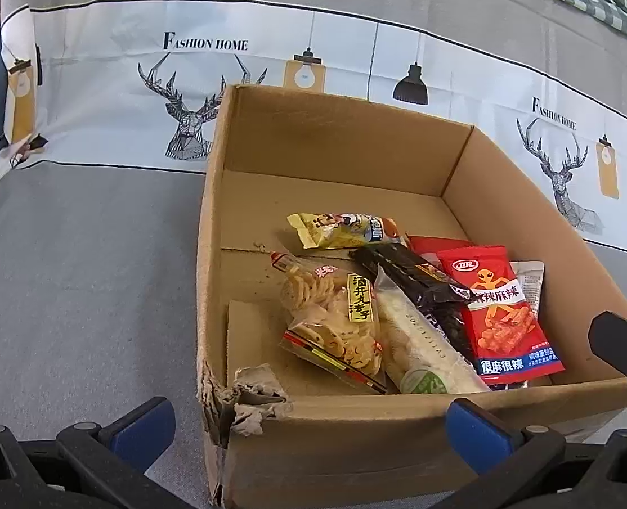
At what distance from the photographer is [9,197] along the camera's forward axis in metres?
0.387

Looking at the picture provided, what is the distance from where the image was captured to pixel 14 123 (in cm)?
43.0

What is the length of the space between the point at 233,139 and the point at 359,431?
1.153ft

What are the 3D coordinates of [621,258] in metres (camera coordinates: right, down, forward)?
(0.531, -0.010, 0.584)

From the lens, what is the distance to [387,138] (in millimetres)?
441

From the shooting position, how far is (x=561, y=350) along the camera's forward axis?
0.297 meters

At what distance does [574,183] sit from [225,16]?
25.56 inches

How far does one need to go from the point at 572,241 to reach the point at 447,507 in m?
0.311

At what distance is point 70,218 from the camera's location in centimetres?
37.8

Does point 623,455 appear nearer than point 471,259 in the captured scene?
Yes

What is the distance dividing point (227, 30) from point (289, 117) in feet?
0.820

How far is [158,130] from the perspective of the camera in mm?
542

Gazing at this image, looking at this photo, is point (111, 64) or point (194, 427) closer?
point (194, 427)

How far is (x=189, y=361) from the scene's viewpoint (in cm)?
29.2

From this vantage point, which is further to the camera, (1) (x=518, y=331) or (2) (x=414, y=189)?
(2) (x=414, y=189)

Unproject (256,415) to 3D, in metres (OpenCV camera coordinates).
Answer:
(-0.019, 0.053, 0.131)

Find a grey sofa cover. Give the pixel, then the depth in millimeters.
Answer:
[42, 291], 305 millimeters

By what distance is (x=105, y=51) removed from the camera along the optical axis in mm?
513

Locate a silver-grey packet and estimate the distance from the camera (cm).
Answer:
(531, 279), 32.2 cm
